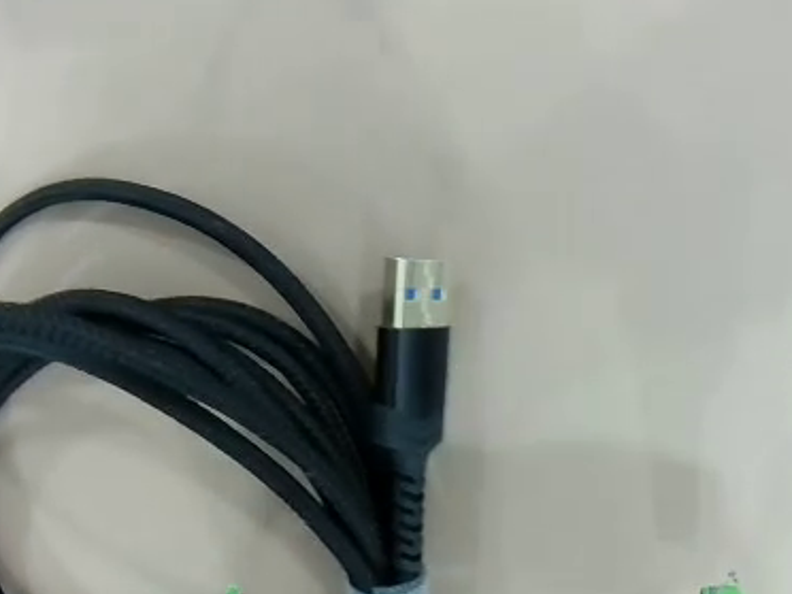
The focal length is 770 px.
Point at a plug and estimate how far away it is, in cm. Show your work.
Position in the image: (414, 294)
Edge pixels: (403, 466), (419, 260)
Size in pixels = √((419 - 403)² + (466 - 260)²) = 207 px
True size ≈ 3.7 cm
Distance from the camera = focal length · true size / size in pixels = 770 · 3.7 / 207 = 13.8 cm
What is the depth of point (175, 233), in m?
0.141
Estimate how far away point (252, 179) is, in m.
0.138
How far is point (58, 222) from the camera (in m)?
0.141
